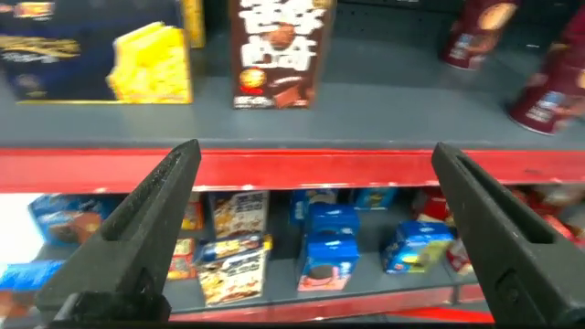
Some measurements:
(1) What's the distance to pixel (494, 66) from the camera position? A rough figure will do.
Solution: About 53cm.
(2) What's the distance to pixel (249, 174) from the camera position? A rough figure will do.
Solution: About 28cm.
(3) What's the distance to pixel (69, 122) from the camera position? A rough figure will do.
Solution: About 27cm.
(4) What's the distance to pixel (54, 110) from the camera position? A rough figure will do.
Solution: About 27cm.
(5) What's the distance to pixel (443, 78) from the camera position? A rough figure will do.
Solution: About 46cm.
